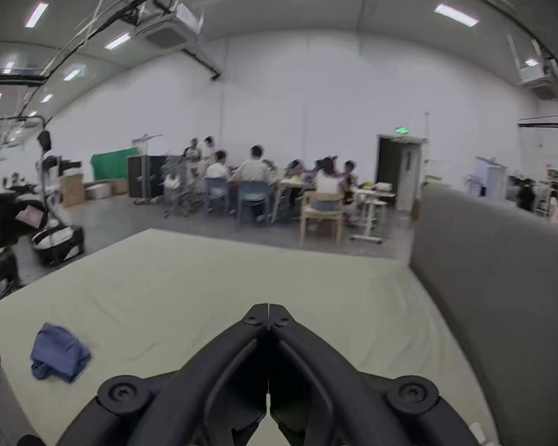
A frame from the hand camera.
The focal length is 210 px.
From the camera, how far is the surface at (x=239, y=110)?
Answer: roughly 5.72 metres
Can you tell how far the surface at (x=445, y=148) is from the camera?
Answer: roughly 4.88 metres
Which one is more distant from the lens: the surface at (x=120, y=114) or the surface at (x=306, y=306)?
Answer: the surface at (x=120, y=114)
How far back from the lens is the surface at (x=92, y=306)?
Answer: roughly 0.59 metres
What's the camera's distance to the surface at (x=167, y=148)?
Answer: roughly 6.42 metres
